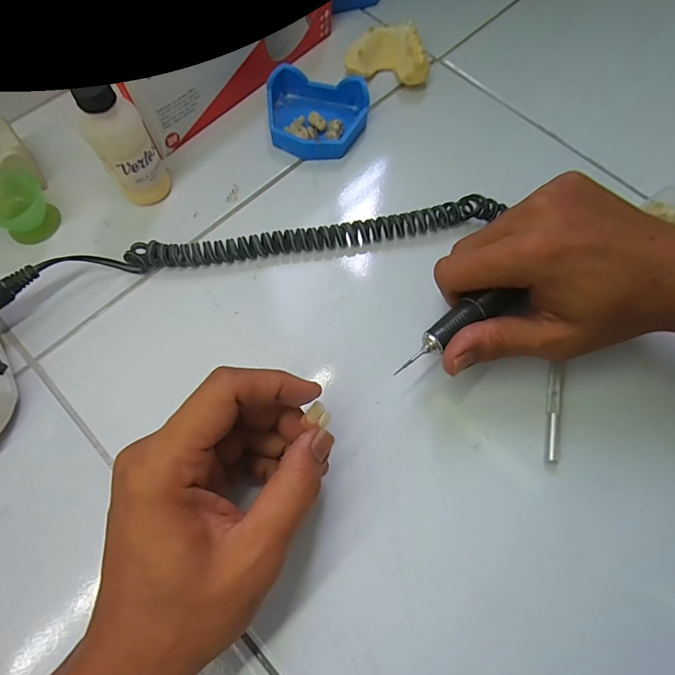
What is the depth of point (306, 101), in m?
0.309
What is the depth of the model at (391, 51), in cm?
34.7
